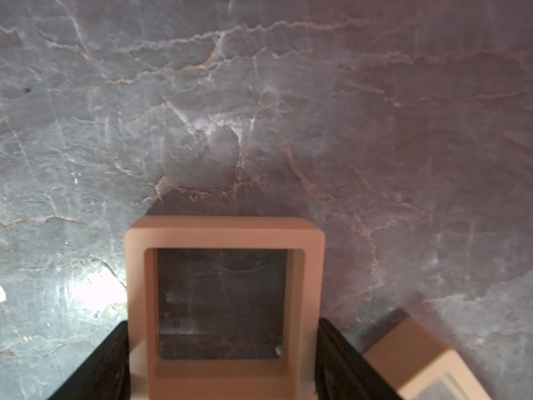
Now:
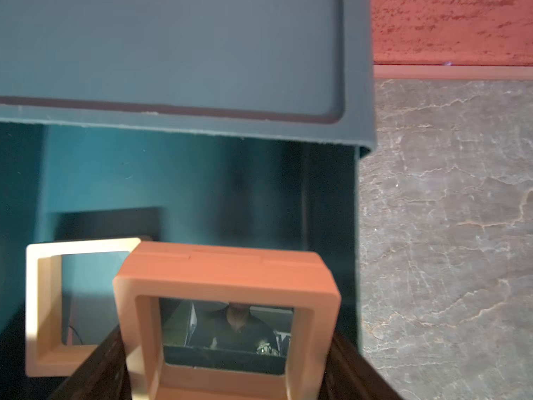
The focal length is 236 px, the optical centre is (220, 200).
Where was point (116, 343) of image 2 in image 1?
on the gripper
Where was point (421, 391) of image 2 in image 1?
out of view
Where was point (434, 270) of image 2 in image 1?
out of view
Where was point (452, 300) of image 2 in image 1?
out of view
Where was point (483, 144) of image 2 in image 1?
out of view
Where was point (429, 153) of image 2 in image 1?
out of view
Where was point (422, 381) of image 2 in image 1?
out of view
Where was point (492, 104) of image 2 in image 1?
out of view
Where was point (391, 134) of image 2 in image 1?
out of view
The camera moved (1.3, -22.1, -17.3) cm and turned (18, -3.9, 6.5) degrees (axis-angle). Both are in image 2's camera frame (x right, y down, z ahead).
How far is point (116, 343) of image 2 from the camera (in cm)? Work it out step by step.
Same point in image 1: it moves with the camera, so can't triangulate
Depth by eye ≈ 6.7 cm
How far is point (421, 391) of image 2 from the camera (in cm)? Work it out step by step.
Same point in image 1: out of view, so can't triangulate
Depth by eye ≈ 26.9 cm
